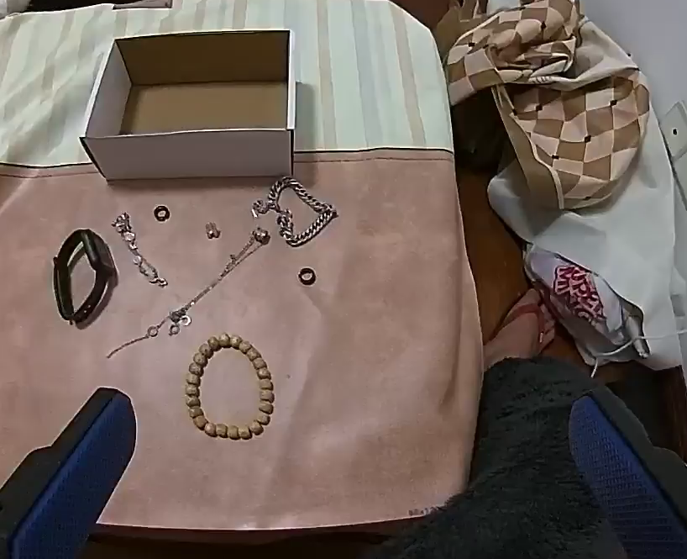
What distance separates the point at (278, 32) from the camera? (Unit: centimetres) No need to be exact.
44 centimetres

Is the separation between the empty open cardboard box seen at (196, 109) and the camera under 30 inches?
Yes

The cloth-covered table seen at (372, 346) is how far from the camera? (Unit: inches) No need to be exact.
16 inches

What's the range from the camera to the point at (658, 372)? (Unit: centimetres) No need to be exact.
85 centimetres

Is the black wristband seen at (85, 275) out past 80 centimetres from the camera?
No

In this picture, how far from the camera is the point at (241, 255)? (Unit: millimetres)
430 millimetres

